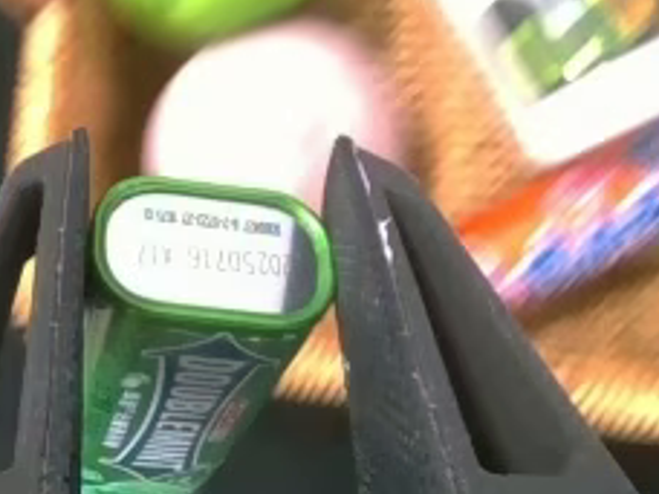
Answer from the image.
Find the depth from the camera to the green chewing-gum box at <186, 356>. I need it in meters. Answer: 0.114 meters
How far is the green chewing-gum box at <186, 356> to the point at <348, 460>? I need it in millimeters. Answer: 185 millimeters
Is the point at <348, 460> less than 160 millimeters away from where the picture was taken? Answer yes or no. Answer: no
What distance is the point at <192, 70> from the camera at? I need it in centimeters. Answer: 24.9 centimeters
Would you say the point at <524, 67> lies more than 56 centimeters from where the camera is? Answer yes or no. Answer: no
